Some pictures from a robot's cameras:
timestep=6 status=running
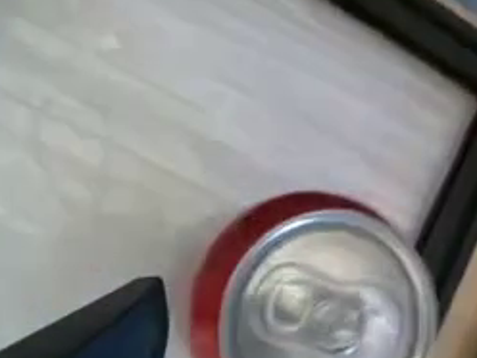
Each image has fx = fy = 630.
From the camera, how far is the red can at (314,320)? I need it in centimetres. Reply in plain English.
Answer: Along the camera's viewing axis, the red can at (314,320) is 16.5 centimeters out.
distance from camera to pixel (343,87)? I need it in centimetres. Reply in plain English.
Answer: Seen from the camera, pixel (343,87) lies at a depth of 28.8 centimeters.
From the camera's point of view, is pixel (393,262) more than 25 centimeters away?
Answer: no
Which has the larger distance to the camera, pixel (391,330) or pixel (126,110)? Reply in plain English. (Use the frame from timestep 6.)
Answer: Depth comparison of pixel (391,330) and pixel (126,110): the farther is pixel (126,110).
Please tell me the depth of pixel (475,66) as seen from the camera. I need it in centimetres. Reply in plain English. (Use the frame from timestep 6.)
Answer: The distance between the camera and pixel (475,66) comes out to 29.4 centimeters.
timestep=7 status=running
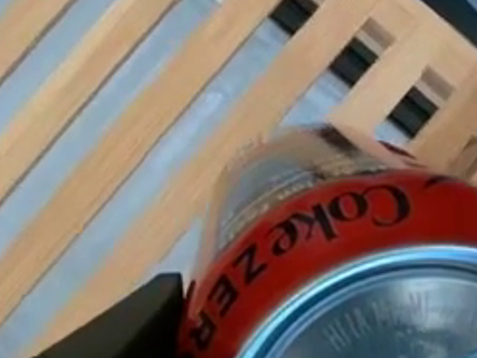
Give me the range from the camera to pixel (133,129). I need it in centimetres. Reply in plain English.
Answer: The camera is separated from pixel (133,129) by 22.2 centimeters.
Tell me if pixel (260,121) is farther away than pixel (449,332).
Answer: yes
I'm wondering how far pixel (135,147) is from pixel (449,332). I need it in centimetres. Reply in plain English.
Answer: Pixel (449,332) and pixel (135,147) sit about 15.9 centimeters from each other.
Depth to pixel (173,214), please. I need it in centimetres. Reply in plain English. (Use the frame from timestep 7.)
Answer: The depth of pixel (173,214) is 21.7 centimeters.
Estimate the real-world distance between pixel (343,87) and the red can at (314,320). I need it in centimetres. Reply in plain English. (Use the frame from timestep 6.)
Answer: The red can at (314,320) lies at a distance from pixel (343,87) of about 14.9 centimeters.
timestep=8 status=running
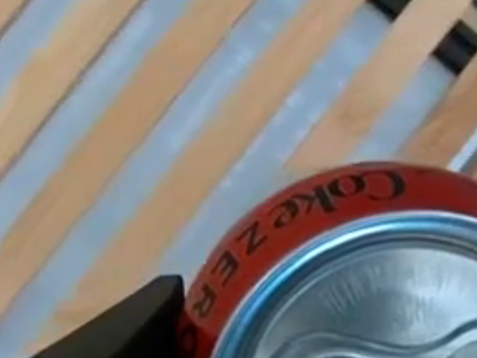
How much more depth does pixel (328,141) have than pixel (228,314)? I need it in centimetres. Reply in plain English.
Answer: Behind pixel (228,314), at a greater camera distance, sits pixel (328,141), by 11.8 centimeters.
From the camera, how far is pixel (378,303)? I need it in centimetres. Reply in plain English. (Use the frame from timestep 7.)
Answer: The camera is separated from pixel (378,303) by 7.7 centimeters.
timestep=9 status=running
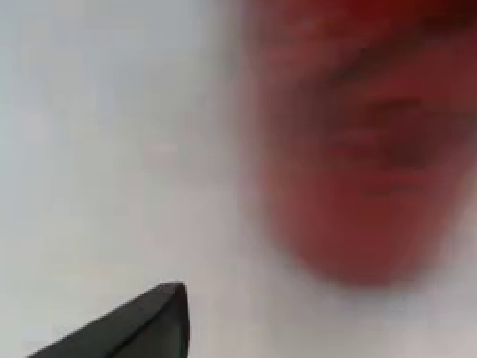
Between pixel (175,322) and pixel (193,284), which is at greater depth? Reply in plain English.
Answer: Of pixel (175,322) and pixel (193,284), the more remote from the camera is pixel (193,284).
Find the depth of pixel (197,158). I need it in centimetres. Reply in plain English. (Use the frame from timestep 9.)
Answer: Measured from the camera, pixel (197,158) is 20.3 centimeters away.
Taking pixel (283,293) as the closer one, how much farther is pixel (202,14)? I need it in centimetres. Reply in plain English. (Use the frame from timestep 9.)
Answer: The depth of pixel (202,14) exceeds that of pixel (283,293) by 5.9 centimeters.
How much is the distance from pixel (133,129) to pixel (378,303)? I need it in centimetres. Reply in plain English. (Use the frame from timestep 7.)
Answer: Pixel (133,129) and pixel (378,303) sit about 15.7 centimeters from each other.
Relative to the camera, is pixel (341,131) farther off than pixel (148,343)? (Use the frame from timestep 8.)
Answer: yes
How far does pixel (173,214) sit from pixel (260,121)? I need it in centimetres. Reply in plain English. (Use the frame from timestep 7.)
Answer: Pixel (260,121) and pixel (173,214) sit about 4.3 centimeters from each other.
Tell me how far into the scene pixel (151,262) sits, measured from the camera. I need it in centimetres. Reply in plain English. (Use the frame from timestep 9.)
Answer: The scene depth at pixel (151,262) is 18.6 centimeters.
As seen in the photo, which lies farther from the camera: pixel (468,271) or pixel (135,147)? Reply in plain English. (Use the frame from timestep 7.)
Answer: Of pixel (468,271) and pixel (135,147), the one farther from the camera is pixel (135,147).
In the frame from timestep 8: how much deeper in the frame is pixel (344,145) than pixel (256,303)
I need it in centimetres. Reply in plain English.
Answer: Relative to the camera, pixel (344,145) is deeper than pixel (256,303) by 12.0 centimeters.
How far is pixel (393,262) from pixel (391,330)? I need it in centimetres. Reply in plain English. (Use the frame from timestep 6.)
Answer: In the real scene, pixel (393,262) and pixel (391,330) are separated by 1.9 centimeters, point to point.
